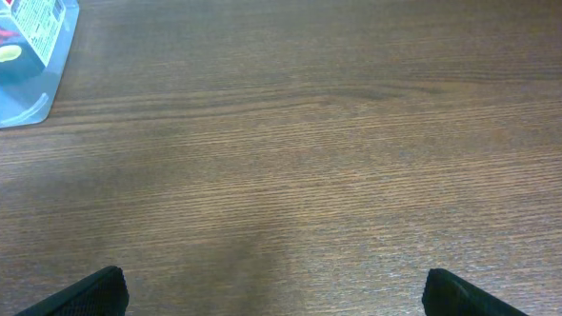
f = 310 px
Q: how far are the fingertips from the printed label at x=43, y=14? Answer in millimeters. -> It measures 293 mm.
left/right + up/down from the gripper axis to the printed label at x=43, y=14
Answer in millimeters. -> You'd move 190 mm to the left and 83 mm up.
